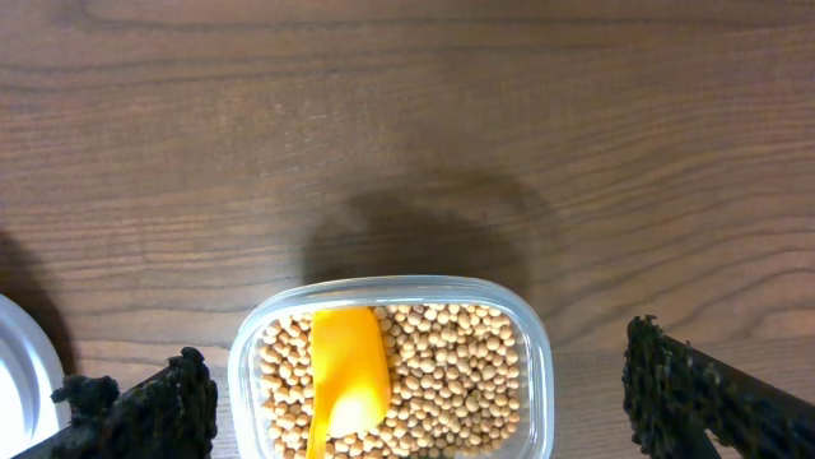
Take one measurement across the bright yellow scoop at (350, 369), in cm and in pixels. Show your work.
Physical span ≈ 5.8 cm
Edges: (348, 434), (352, 309)
Apparent span = √((352 - 348)² + (434 - 309)²) = 125 px
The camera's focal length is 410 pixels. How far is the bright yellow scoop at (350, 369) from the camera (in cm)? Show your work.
Distance = focal length × physical span / apparent span = 410 × 5.8 / 125 = 19.0 cm
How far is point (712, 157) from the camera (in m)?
0.25
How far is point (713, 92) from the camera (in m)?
0.25
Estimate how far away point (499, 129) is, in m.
0.26
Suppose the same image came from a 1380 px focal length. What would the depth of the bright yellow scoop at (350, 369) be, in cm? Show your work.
Distance = focal length × physical span / apparent span = 1380 × 5.8 / 125 = 64.0 cm
